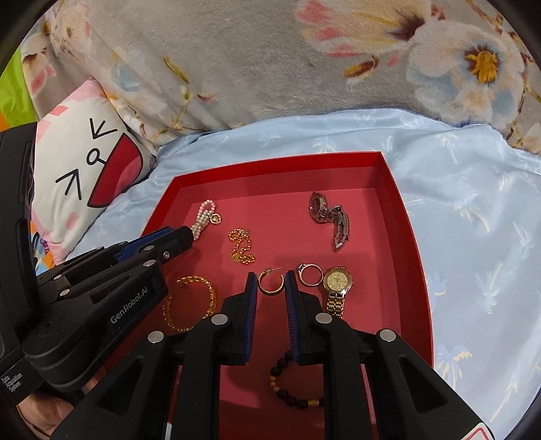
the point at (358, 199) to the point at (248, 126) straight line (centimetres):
22.7
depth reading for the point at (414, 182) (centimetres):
19.1
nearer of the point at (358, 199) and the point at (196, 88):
point at (358, 199)
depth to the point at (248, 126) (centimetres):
32.6
